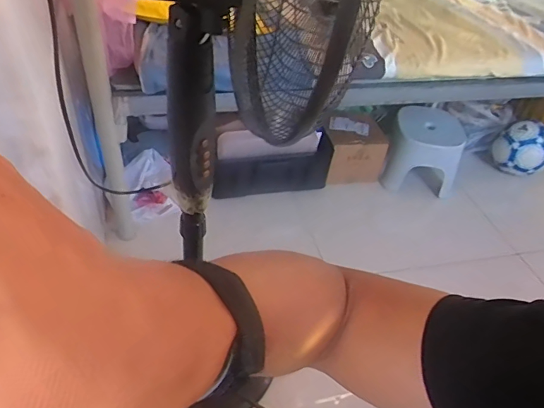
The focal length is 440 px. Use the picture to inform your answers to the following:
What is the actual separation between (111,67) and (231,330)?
97.1 cm

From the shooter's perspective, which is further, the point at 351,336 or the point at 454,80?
the point at 454,80

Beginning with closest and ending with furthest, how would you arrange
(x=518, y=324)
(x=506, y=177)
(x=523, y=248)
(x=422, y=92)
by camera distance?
(x=518, y=324) → (x=422, y=92) → (x=523, y=248) → (x=506, y=177)

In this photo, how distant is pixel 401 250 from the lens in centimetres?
161.7

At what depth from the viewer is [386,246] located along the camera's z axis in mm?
1621

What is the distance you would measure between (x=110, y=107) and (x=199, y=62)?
1.649ft

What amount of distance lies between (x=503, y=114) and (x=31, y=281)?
6.105 ft

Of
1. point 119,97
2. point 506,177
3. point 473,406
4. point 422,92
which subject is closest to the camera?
point 473,406

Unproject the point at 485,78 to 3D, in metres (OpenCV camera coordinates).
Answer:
(0.575, -0.340, 1.227)

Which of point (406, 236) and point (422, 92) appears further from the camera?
point (406, 236)

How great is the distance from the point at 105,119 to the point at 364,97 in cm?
64.2

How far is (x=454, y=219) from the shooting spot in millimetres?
1532

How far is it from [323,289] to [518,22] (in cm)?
142.4

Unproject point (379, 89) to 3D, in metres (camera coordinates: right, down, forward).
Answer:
(0.268, -0.286, 1.121)

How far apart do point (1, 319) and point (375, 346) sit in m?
0.248

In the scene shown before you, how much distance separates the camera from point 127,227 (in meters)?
1.263

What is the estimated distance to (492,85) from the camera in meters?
1.243

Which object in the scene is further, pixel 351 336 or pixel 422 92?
pixel 422 92

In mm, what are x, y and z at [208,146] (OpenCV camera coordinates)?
(-94, -85, 650)

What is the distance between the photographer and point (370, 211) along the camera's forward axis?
5.221ft

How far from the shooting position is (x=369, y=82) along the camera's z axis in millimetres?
1111

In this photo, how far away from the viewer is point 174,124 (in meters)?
0.621

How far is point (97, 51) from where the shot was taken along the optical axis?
903 mm
